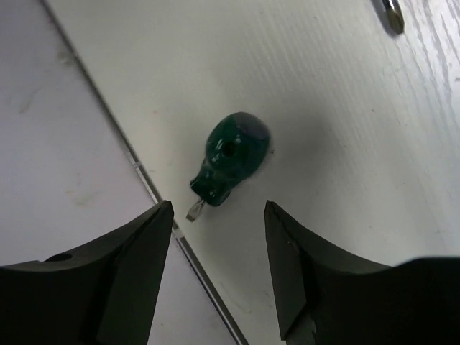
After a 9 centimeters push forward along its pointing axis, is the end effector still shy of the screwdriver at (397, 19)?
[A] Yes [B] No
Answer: [B]
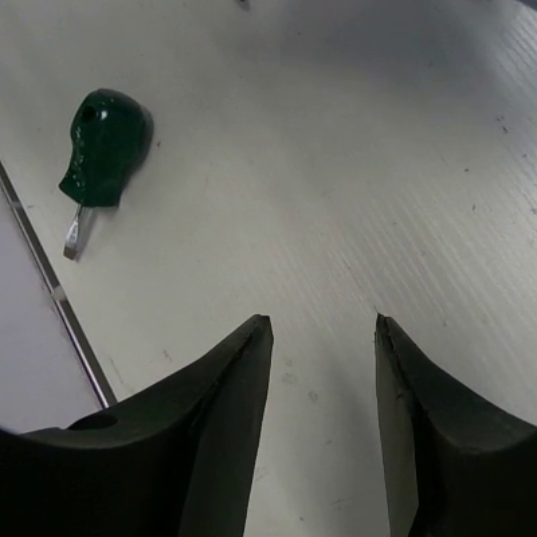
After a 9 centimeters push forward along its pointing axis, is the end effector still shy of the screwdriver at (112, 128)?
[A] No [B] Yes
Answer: [B]
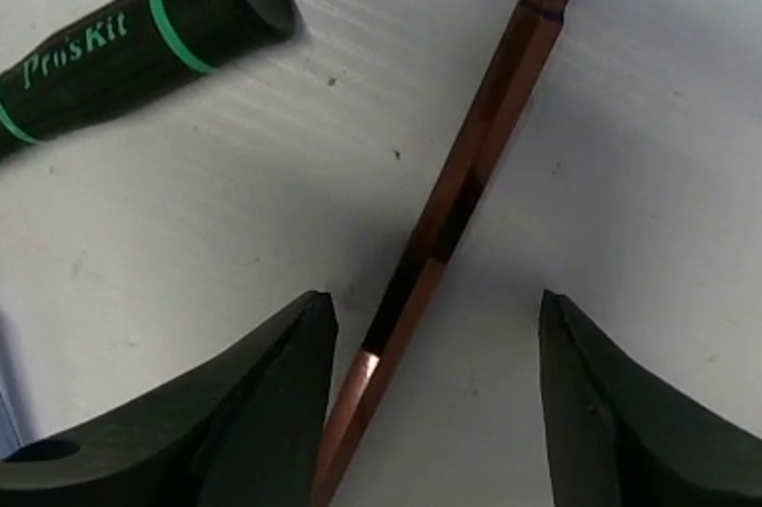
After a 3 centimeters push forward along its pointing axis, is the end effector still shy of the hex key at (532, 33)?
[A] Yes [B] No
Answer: [B]
